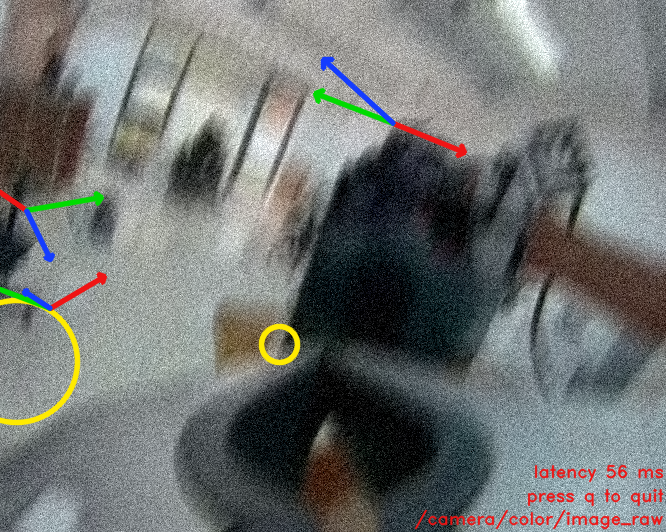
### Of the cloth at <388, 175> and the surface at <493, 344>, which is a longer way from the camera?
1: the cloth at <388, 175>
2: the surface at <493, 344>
2

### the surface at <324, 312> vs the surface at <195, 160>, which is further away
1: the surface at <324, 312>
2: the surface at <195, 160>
2

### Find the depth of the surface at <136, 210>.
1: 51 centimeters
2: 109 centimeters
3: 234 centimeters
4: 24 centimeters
3

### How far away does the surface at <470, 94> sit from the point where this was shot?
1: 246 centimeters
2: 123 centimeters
1

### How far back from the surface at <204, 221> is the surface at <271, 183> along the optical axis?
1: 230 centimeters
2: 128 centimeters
1

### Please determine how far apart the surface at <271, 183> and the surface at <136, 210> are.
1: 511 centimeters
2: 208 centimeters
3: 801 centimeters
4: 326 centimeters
4

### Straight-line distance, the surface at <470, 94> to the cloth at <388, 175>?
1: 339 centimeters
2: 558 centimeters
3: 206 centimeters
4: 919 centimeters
1

